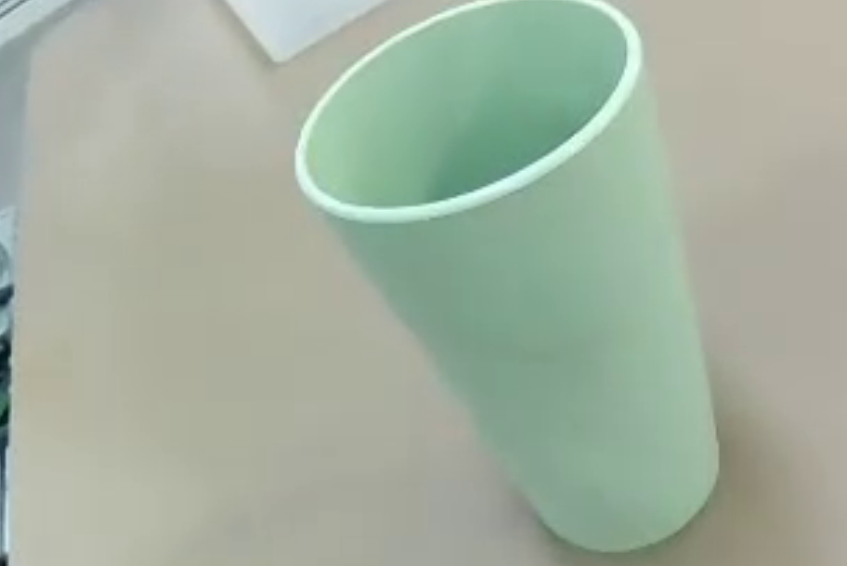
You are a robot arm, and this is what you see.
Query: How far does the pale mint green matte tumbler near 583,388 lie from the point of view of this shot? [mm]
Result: 249
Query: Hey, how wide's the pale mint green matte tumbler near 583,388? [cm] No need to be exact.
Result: 7
